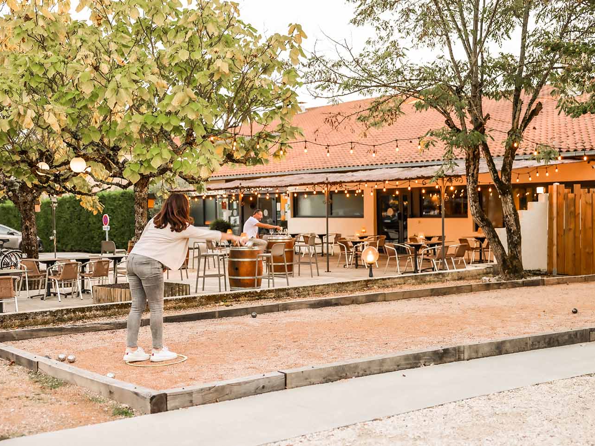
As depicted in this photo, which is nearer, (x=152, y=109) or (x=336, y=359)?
(x=336, y=359)

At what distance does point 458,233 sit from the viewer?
20356 millimetres

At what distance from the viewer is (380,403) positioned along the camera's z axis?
17.9 ft

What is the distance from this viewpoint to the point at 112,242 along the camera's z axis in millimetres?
15812

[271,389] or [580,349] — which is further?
[580,349]

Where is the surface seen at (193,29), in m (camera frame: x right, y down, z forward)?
(-1.41, -2.63, 9.67)

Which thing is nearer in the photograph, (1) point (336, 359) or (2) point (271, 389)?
(2) point (271, 389)

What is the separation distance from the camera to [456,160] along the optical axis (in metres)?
19.4

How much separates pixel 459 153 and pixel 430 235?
8.37 ft

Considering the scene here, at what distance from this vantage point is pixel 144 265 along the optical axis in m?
6.78

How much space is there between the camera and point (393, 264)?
19136 millimetres

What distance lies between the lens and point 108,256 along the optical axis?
13.9 m

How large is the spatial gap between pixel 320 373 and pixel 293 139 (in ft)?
17.0

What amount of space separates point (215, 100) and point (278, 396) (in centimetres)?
591

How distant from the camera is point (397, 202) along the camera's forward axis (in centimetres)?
2221

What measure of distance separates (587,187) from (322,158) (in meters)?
9.39

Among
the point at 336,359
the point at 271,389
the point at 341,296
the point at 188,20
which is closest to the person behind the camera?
the point at 271,389

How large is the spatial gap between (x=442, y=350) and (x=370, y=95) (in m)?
8.36

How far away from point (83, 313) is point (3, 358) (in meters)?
2.57

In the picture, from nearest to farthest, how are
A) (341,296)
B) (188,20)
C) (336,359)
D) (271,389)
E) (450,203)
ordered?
(271,389)
(336,359)
(188,20)
(341,296)
(450,203)

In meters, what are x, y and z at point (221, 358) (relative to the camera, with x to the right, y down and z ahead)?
(-0.77, 1.37, 7.16)

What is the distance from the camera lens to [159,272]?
6.85 metres

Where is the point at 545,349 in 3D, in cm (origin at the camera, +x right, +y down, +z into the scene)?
(268, 137, 766)
